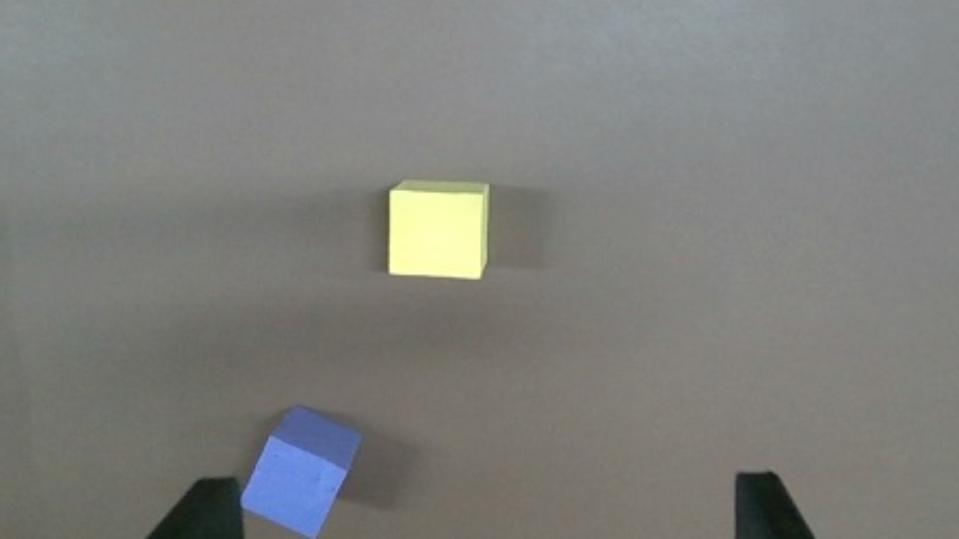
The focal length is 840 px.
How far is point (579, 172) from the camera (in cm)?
62.4
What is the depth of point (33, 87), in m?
0.615
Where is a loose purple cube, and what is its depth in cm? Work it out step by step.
Location: (297, 472)
Edges: (263, 451), (340, 490)
Size in pixels = sqrt((340 - 263)^2 + (490 - 451)^2) = 86 px
Actual size ≈ 6.1 cm
Distance = focal length * actual size / size in pixels = 840 * 6.1 / 86 = 59.6 cm
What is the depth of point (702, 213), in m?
0.628
